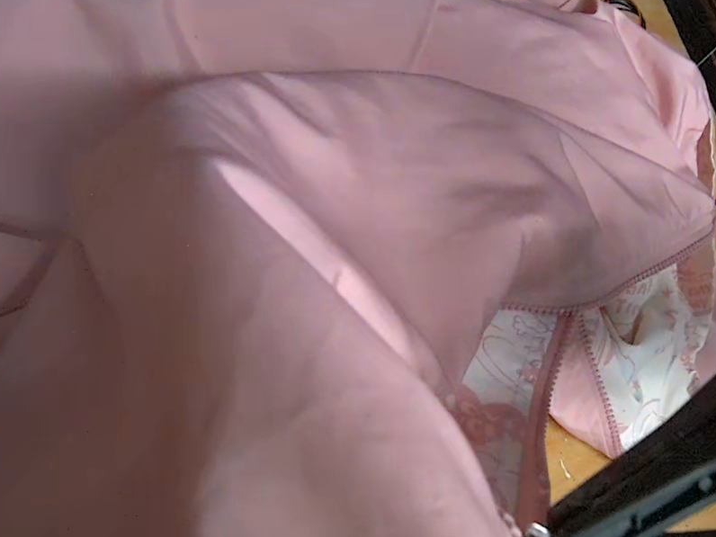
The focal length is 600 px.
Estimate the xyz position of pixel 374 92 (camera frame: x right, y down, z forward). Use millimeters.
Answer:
(10, -62, 249)

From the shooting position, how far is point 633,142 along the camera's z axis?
12.76 inches

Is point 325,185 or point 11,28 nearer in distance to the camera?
point 325,185

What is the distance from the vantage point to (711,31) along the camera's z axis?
0.714m

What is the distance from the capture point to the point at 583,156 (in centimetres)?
27.1

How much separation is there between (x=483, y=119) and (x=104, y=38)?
0.160 m

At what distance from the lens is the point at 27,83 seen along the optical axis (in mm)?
284

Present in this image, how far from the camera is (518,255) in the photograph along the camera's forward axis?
0.234 meters

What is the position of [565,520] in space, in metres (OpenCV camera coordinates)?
(0.042, 0.047, 0.112)

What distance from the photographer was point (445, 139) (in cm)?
24.7

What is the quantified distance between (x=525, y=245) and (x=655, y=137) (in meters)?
0.156

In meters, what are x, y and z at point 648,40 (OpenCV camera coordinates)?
(0.190, -0.138, 0.384)

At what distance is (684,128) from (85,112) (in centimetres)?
33.6

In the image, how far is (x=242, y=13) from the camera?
303 mm

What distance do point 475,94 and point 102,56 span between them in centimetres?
15.5

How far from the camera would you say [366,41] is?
30.5 centimetres

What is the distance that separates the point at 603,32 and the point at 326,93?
0.206m

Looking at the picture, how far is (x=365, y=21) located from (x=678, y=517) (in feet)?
0.849

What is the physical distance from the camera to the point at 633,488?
0.355 ft
